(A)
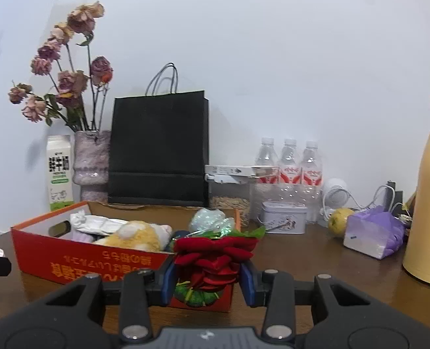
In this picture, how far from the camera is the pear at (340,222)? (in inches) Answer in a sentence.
From the lens, the pear at (340,222) is about 18.6 inches away.
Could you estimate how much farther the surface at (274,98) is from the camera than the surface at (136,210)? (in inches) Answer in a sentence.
The distance from the camera to the surface at (274,98) minus the distance to the surface at (136,210) comes out to 7.0 inches.
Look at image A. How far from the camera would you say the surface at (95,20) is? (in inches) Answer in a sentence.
The distance from the camera to the surface at (95,20) comes out to 26.5 inches.
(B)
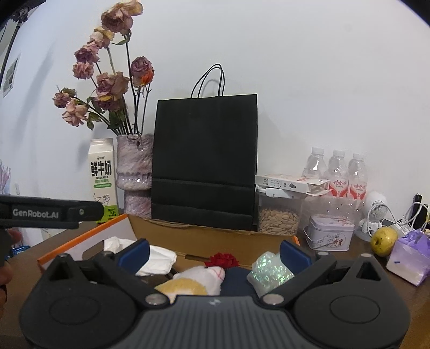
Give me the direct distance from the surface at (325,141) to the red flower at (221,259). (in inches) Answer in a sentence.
As the crow flies, the surface at (325,141) to the red flower at (221,259) is 15.9 inches.
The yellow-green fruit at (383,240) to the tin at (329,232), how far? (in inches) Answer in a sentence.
Taking depth into account, the yellow-green fruit at (383,240) and the tin at (329,232) are 5.4 inches apart.
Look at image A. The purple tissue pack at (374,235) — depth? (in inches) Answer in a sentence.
The purple tissue pack at (374,235) sits 15.0 inches from the camera.
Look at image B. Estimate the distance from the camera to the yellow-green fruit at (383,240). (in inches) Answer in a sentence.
The range from the camera to the yellow-green fruit at (383,240) is 12.2 inches.
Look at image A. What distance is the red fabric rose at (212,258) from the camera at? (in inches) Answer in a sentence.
From the lens, the red fabric rose at (212,258) is about 4.8 inches away.
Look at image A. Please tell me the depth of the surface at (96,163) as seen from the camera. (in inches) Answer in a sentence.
The camera sees the surface at (96,163) at a depth of 23.1 inches.
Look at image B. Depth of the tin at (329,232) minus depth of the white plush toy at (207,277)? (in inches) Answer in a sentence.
Seen from the camera, the tin at (329,232) lies further off than the white plush toy at (207,277) by about 6.9 inches.
